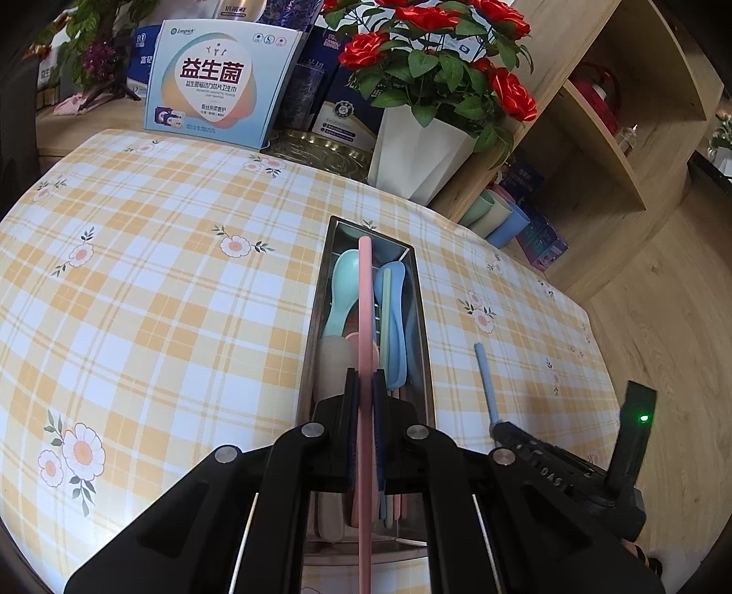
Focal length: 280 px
(1) How long would a straight line from pixel (198, 309) to the pink chopstick at (365, 310) be? In centimeters, please. Tell me briefly.
Solution: Just about 14.0 cm.
(2) Depth reading at the pink chopstick at (365, 310)? In centimeters, please. Tell me briefly.
Solution: Estimated at 14.8 cm.
(3) Tell me the distance between the camera and pixel (421, 309). In centimeters, please. Tell me briefly.
Solution: Depth: 24.5 cm.
(4) What depth does the camera see the metal utensil tray at (419, 330) at? In centimeters, please. Tell me briefly.
Solution: The metal utensil tray at (419, 330) sits about 22.9 cm away.
(5) Depth reading at the teal spoon at (344, 283)? In centimeters, please. Tell me briefly.
Solution: About 26.2 cm.
(6) Please identify which of the blue spoon at (397, 320) and pixel (523, 202) is nearest the camera. Tell me briefly.
Solution: The blue spoon at (397, 320) is closer to the camera.
(7) Which one's nearer, pixel (264, 233) or pixel (198, 309)? Tell me briefly.
Solution: Pixel (198, 309) is nearer.
(8) How long would a straight line from the blue spoon at (397, 320) to the metal utensil tray at (419, 330) be? In centimeters, please. Tell me briefly.
Solution: approx 2.5 cm
